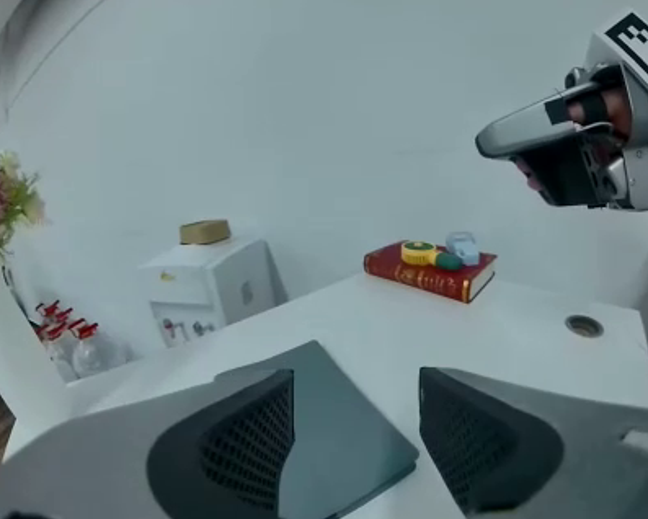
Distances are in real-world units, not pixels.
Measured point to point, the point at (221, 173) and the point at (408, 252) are 693 mm apart.
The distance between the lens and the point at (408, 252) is 529 mm.
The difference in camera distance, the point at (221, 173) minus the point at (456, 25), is 337 mm.
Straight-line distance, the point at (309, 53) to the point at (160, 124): 642 mm.
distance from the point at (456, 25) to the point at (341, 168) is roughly 586 mm
